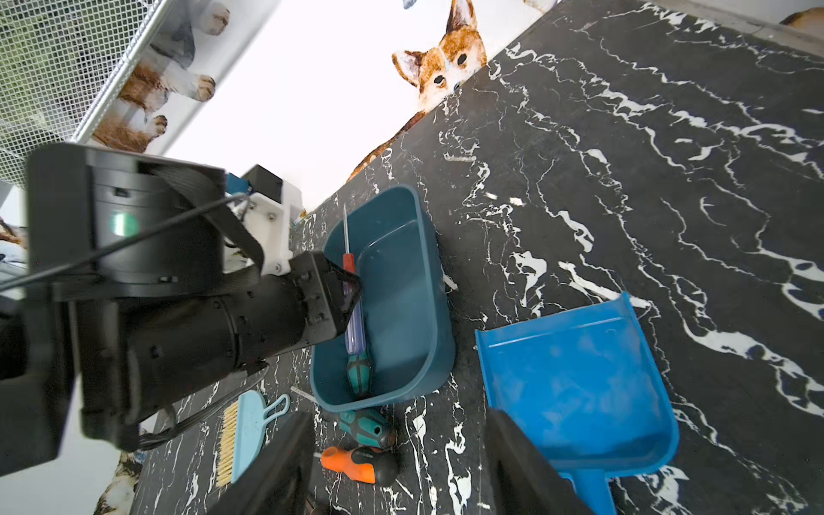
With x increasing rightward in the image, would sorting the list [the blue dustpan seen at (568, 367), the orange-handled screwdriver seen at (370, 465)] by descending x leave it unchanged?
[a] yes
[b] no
[a] yes
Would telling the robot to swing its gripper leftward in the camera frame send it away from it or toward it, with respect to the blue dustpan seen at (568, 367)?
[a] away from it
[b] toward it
[a] away from it
